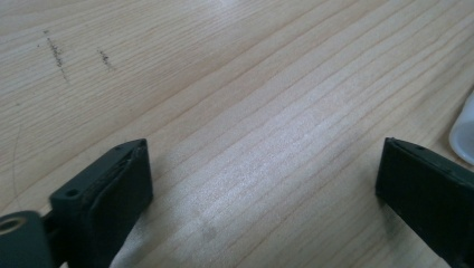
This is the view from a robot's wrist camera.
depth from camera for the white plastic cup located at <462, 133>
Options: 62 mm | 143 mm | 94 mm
94 mm
